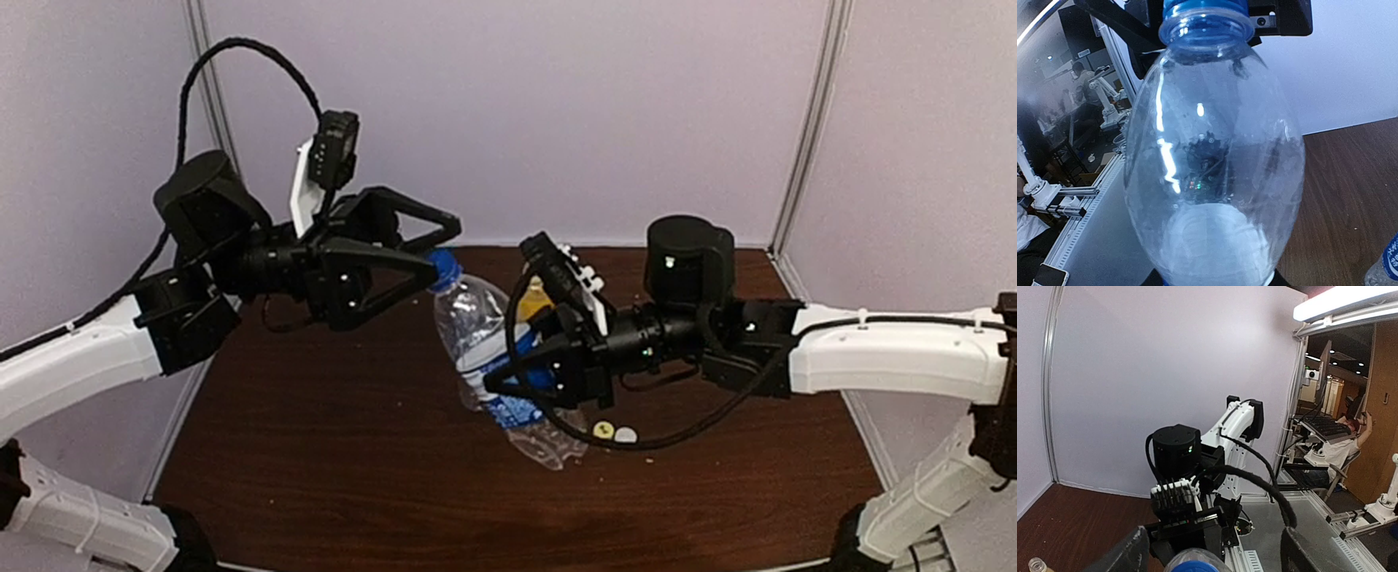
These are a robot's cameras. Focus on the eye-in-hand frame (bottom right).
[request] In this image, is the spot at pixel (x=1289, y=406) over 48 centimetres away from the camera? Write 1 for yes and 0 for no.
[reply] 1
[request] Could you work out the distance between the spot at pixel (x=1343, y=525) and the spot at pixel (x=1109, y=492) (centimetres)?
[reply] 101.7 centimetres
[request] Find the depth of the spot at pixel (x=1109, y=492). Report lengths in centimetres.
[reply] 76.0 centimetres.
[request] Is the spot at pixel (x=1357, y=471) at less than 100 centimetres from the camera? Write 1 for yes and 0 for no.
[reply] 0
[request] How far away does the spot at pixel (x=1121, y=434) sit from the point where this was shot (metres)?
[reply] Looks like 0.729 metres.
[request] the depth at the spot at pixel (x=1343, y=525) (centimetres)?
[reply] It's roughly 68.0 centimetres from the lens.
